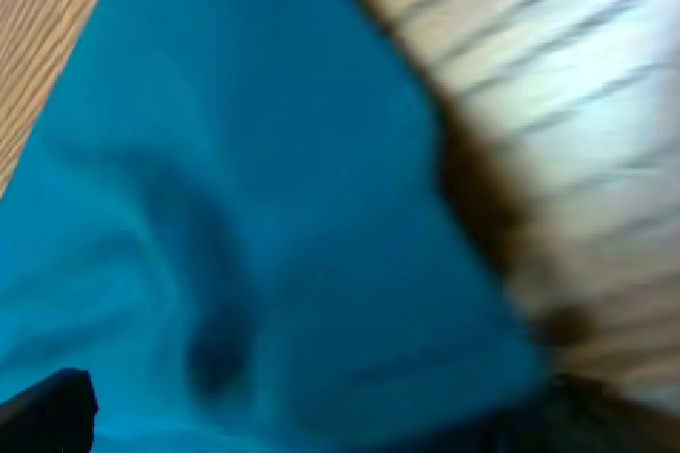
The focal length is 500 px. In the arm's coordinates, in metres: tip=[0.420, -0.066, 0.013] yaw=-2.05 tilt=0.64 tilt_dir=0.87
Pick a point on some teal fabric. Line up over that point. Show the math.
Teal fabric: at (225, 261)
Where the gripper would land: (346, 357)
Gap right in the image: about -0.040 m
Gap up in the image: about 0.012 m
Image right, in the arm's axes = (cos(yaw), sin(yaw)) = (cos(-2.05), sin(-2.05)) = (-0.461, -0.887)
Image up, in the arm's axes = (-sin(yaw), cos(yaw)) = (0.887, -0.461)
Move = gap right * image right + gap up * image up = -0.040 * (-0.461, -0.887) + 0.012 * (0.887, -0.461) = (0.029, 0.030) m
Target = tip + move = (0.420, -0.066) + (0.029, 0.030) = (0.449, -0.036) m
Distance to move = sqrt(0.029^2 + 0.030^2) = 0.042 m
Already lined up (within 0.02 m)? 0.042 >= 0.02, so no
